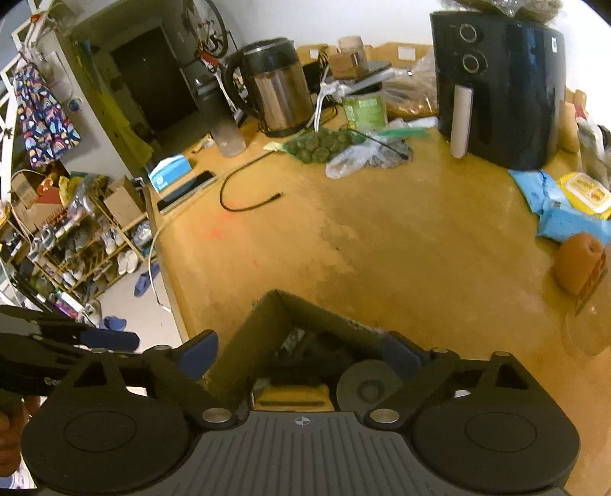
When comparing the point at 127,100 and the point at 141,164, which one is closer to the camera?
the point at 141,164

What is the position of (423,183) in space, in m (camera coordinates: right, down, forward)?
(0.204, -0.138, 0.436)

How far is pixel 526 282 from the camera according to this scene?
10.73 inches

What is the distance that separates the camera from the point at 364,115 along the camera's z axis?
0.545 m

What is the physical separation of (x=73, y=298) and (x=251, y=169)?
1.859 metres

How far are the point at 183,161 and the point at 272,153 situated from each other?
0.262m

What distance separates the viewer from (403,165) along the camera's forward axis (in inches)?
18.88

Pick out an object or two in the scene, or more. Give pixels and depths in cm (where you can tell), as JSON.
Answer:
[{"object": "loose black cable", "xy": [244, 209]}, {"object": "worn yellow wooden desk", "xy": [401, 237], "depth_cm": 37.6}, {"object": "steel kettle", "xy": [279, 92], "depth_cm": 62.1}, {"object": "black air fryer", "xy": [497, 84], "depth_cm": 30.8}, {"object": "open brown cardboard box", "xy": [267, 317], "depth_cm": 28.0}]

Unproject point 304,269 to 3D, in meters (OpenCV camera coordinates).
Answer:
(0.003, 0.005, 0.385)

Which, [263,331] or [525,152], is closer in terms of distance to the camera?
[263,331]

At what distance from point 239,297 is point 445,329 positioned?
0.266 meters

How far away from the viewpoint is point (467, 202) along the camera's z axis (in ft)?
1.252

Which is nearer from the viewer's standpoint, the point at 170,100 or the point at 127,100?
the point at 127,100

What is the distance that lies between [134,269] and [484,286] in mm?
2027

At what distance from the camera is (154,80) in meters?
3.295

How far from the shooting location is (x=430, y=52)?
1.665 feet

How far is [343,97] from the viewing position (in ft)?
1.774

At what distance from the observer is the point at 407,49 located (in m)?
0.721
